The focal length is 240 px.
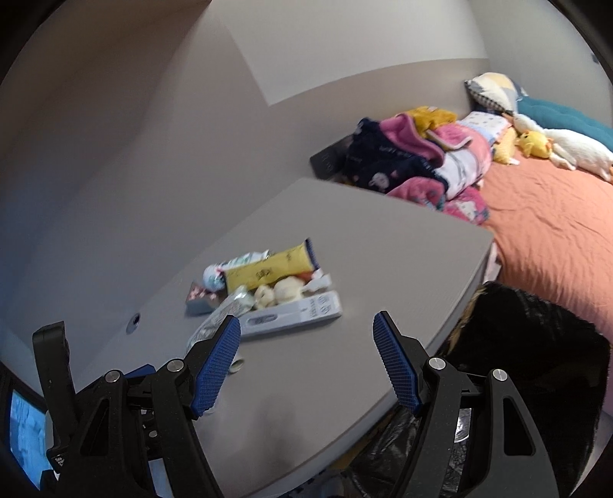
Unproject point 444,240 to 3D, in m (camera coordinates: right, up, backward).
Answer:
(0.192, 0.024, -0.290)

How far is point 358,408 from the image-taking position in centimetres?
19.1

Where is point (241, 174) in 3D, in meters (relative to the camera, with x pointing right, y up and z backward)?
(-0.156, 0.199, -0.524)

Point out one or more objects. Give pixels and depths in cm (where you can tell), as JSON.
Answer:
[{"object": "black-lined trash bin", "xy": [529, 345]}, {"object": "orange cover", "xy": [556, 230]}, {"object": "yellow packet", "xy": [268, 268], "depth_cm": 32.3}]

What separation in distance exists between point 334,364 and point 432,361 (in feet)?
0.59

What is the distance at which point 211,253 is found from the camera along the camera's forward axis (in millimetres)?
518

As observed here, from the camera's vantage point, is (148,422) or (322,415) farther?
(322,415)

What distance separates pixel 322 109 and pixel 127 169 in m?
0.52

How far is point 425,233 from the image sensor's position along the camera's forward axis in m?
0.31

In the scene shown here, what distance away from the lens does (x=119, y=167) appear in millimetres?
348

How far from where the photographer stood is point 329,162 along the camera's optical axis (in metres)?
0.64

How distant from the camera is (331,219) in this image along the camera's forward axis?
0.42 metres

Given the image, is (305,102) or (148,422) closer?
(148,422)

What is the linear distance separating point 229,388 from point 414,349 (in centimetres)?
25.8

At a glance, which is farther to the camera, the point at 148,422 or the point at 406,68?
the point at 406,68

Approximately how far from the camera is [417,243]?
0.31m

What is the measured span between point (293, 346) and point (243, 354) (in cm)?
7.3

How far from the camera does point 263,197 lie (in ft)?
1.91
